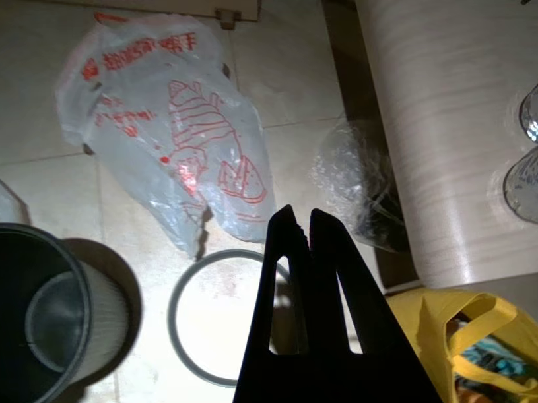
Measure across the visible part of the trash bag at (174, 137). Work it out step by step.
Physical size ≈ 27.1 cm
Edge pixels: (125, 189), (229, 81)
Size in pixels = √((229 − 125)² + (189 − 81)²) = 150 px
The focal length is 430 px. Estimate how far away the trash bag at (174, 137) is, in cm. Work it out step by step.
Distance = focal length × physical size / size in pixels = 430 × 27.1 / 150 = 77.7 cm
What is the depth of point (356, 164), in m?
0.828
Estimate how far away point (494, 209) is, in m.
0.443
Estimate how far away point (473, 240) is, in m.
0.437
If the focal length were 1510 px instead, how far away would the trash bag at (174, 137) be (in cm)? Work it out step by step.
Distance = focal length × physical size / size in pixels = 1510 × 27.1 / 150 = 272.8 cm
